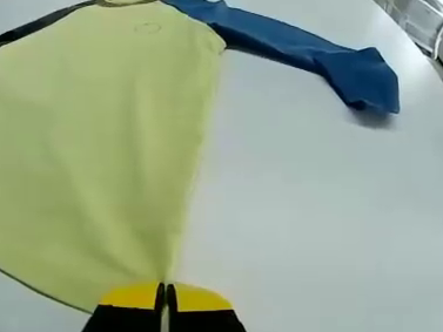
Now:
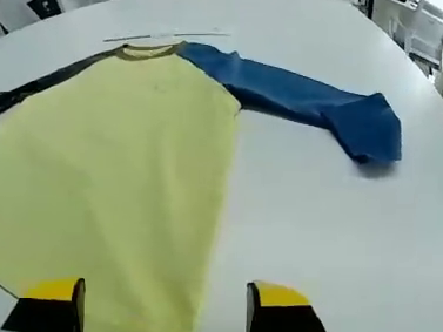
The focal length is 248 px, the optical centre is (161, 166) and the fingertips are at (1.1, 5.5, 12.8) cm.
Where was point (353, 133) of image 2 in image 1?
[348, 80]
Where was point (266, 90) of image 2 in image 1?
[254, 32]
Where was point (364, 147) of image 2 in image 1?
[361, 94]
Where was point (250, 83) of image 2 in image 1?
[238, 26]
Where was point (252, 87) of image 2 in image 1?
[239, 28]
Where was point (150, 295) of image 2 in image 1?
[121, 245]
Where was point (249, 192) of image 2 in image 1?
[234, 129]
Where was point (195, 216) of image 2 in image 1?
[171, 153]
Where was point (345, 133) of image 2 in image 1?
[340, 80]
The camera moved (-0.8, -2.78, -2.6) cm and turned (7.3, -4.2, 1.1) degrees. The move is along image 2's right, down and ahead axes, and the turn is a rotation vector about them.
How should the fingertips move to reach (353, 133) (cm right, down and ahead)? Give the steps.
Match in image 1: (348, 80)
Lens distortion: too large to triangulate
Depth ≈ 19.7 cm
Right of the camera ≈ 19.7 cm
Down from the camera ≈ -3.5 cm
From the fingertips = (right, down, depth) - fingertips = (19.7, -3.5, 19.7) - (1.1, 5.5, 12.8) = (18.6, -9.0, 6.9) cm
Between the fingers? no
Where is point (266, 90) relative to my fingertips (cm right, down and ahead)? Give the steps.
Match in image 1: (254, 32)
Lens distortion: too large to triangulate
Depth ≈ 26.1 cm
Right of the camera ≈ 12.2 cm
Down from the camera ≈ -8.9 cm
From the fingertips = (right, down, depth) - fingertips = (12.2, -8.9, 26.1) - (1.1, 5.5, 12.8) = (11.1, -14.4, 13.3) cm
Between the fingers? no
